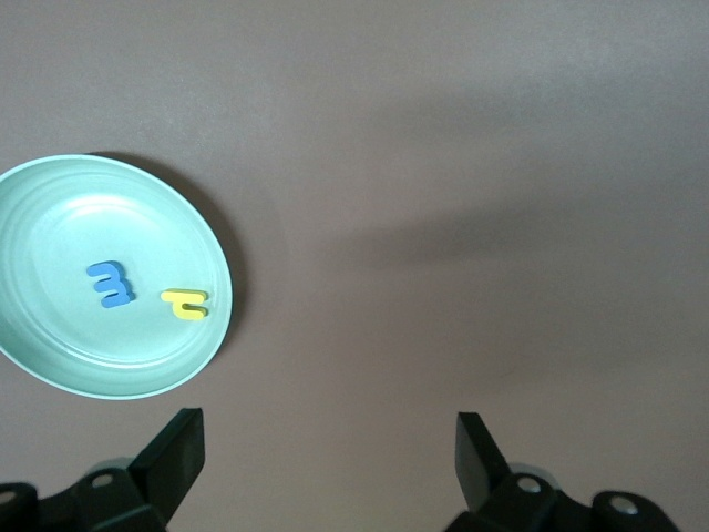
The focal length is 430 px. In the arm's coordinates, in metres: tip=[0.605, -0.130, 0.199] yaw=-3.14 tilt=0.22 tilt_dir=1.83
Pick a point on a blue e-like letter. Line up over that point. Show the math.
Blue e-like letter: at (110, 285)
Spot straight below the gripper: (331, 273)
Offset right in the picture ≈ -0.177 m
Offset up in the picture ≈ 0.000 m
Picture right, in the arm's axes = (cos(yaw), sin(yaw)) = (cos(-3.14), sin(-3.14)) = (-1.000, -0.002)
Picture up, in the arm's axes = (-sin(yaw), cos(yaw)) = (0.002, -1.000)
Move = offset right × picture right + offset up × picture up = -0.177 × (-1.000, -0.002) + 0.000 × (0.002, -1.000) = (0.177, 0.000) m
New position = tip + move = (0.605, -0.130) + (0.177, 0.000) = (0.782, -0.130) m
Length of the move = √(0.177² + 0.000²) = 0.177 m
Lined up before moving (within 0.02 m)? 0.177 ≥ 0.02, so no
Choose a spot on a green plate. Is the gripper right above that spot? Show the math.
Green plate: at (67, 371)
Spot straight below the gripper: (331, 273)
Offset right in the picture ≈ -0.225 m
Offset up in the picture ≈ -0.074 m
Picture right, in the arm's axes = (cos(yaw), sin(yaw)) = (cos(-3.14), sin(-3.14)) = (-1.000, -0.002)
Picture up, in the arm's axes = (-sin(yaw), cos(yaw)) = (0.002, -1.000)
Move = offset right × picture right + offset up × picture up = -0.225 × (-1.000, -0.002) + (-0.074) × (0.002, -1.000) = (0.225, 0.074) m
New position = tip + move = (0.605, -0.130) + (0.225, 0.074) = (0.830, -0.056) m
Length of the move = √(0.225² + 0.074²) = 0.237 m
Lined up (within 0.02 m)? 0.237 ≥ 0.02, so no
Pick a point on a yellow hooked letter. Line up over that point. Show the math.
Yellow hooked letter: at (185, 303)
Spot straight below the gripper: (331, 273)
Offset right in the picture ≈ -0.120 m
Offset up in the picture ≈ -0.018 m
Picture right, in the arm's axes = (cos(yaw), sin(yaw)) = (cos(-3.14), sin(-3.14)) = (-1.000, -0.002)
Picture up, in the arm's axes = (-sin(yaw), cos(yaw)) = (0.002, -1.000)
Move = offset right × picture right + offset up × picture up = -0.120 × (-1.000, -0.002) + (-0.018) × (0.002, -1.000) = (0.120, 0.018) m
New position = tip + move = (0.605, -0.130) + (0.120, 0.018) = (0.725, -0.112) m
Length of the move = √(0.120² + 0.018²) = 0.121 m
Lined up before moving (within 0.02 m)? 0.121 ≥ 0.02, so no
